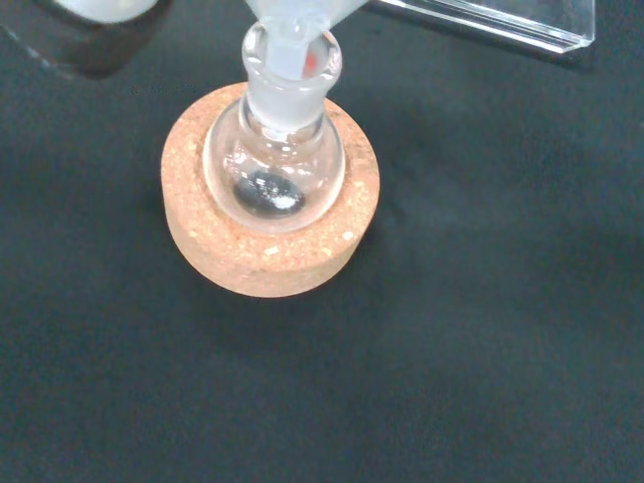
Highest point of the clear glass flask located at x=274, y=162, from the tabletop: 88 mm.
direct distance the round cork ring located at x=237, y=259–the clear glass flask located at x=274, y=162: 34 mm.
